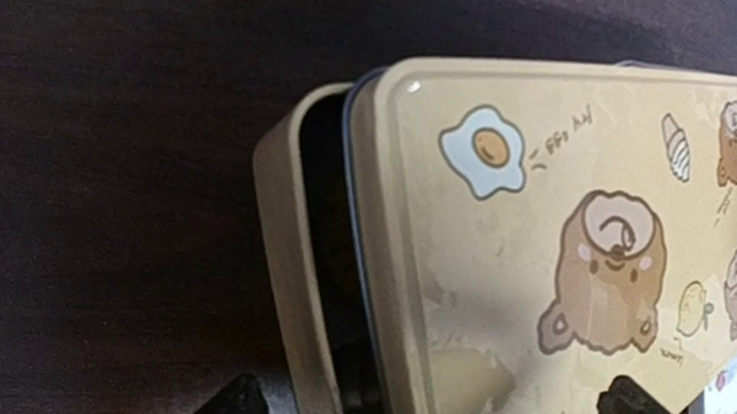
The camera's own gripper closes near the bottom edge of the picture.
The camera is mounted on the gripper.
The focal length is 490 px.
the lid near (563,217) horizontal offset from tool tip:
Right: 3 cm.
the lid near (563,217) along-axis offset from the gripper tips:
3 cm.
